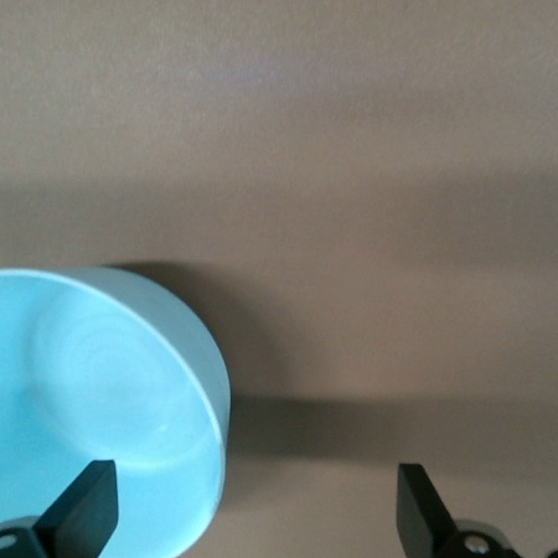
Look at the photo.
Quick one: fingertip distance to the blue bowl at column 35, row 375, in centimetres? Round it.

11 cm

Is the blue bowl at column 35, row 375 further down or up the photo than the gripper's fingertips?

up

